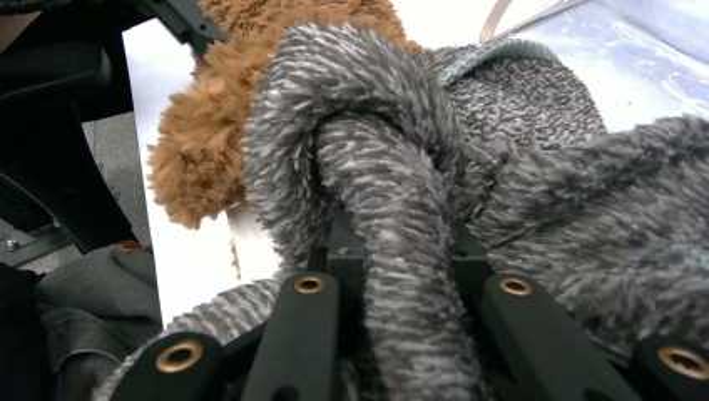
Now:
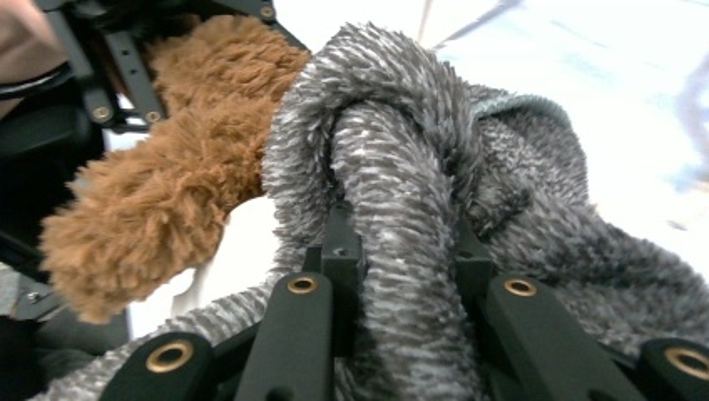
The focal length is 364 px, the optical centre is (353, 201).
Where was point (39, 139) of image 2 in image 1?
[59, 74]
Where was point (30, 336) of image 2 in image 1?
[32, 289]
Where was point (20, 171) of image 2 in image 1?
[34, 106]
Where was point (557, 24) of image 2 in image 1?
[644, 28]
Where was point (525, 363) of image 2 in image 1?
on the gripper
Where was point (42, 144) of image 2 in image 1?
[62, 80]
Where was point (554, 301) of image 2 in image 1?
on the gripper
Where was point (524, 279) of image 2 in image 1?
on the gripper
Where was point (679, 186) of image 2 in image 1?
out of view
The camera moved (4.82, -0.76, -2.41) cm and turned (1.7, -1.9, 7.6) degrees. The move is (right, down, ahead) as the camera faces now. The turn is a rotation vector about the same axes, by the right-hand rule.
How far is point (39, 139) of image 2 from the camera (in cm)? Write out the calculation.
Match in image 1: (59, 74)
Lens distortion: small
With the camera's turn undone = (59, 74) rotated by (-1.7, 1.9, -7.6) degrees = (68, 127)
Shift in x = 68 - 39 = 29 px
Pixels from centre = 68 - 353 = -285 px
Depth = (focal length × move right - pixels from centre × move ahead) / shift = (364 × 4.82 - (-285) × (-2.41)) / 29 = (1754.48 - 686.85) / 29 = 1067.63 / 29 = 36.8 cm
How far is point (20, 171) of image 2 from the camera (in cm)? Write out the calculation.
Match in image 1: (34, 106)
Lens distortion: small
With the camera's turn undone = (34, 106) rotated by (-1.7, 1.9, -7.6) degrees = (48, 161)
Shift in x = 48 - 20 = 28 px
Pixels from centre = 48 - 353 = -305 px
Depth = (focal length × move right - pixels from centre × move ahead) / shift = (364 × 4.82 - (-305) × (-2.41)) / 28 = (1754.48 - 735.05) / 28 = 1019.43 / 28 = 36.4 cm
